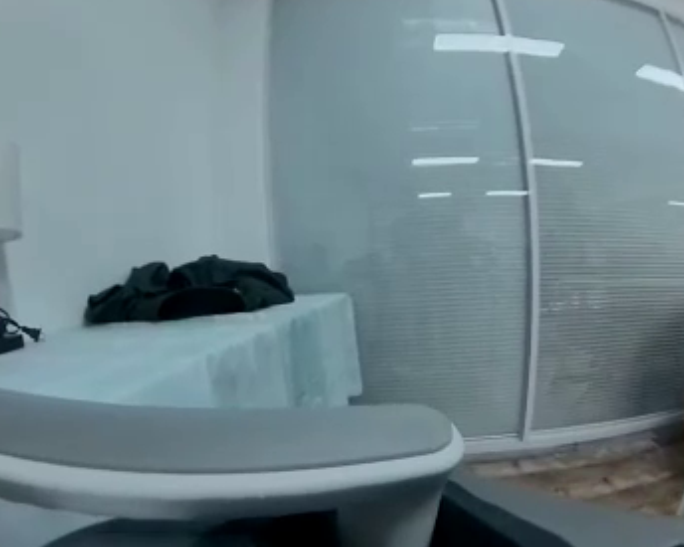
Say the depth of the surface at (557, 122). Report lengths in inches. Return JSON.
Answer:
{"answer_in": 41.2}
Estimate the camera's range to the surface at (573, 241). Report lengths in inches. Return JSON.
Answer:
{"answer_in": 40.9}
Compute the depth of the surface at (478, 347) in camera coordinates. Report lengths in inches. Return JSON.
Answer:
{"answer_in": 43.5}
Please report the distance between the lens and the surface at (470, 410). Report lengths in inches. Return JSON.
Answer:
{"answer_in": 43.6}
How much distance separates the camera from the surface at (446, 335)? Report lengths in inches. Return JSON.
Answer:
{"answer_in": 44.4}
If I'm looking through this camera, how far away is the surface at (299, 295)? Report lengths in inches. Return JSON.
Answer:
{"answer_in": 44.3}
If you stretched a string from the surface at (478, 347) straight to the surface at (573, 241), how long would it be? Report lengths in inches. Return JSON.
Answer:
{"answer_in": 23.6}
